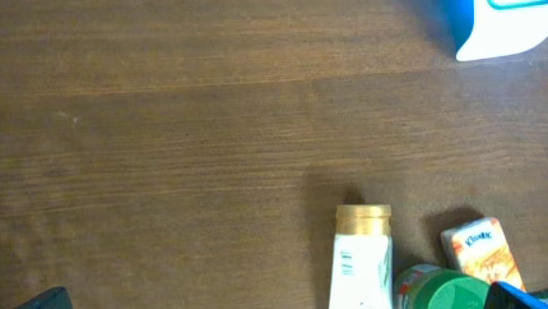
the spot at <38, 73> observed depth: 40cm
depth reading for the spot at <519, 273>: 37cm
depth to the spot at <256, 130>: 40cm
line length the spot at <126, 258> to the spot at <519, 273>: 36cm
true distance the spot at <87, 107> to the spot at <38, 73>: 6cm
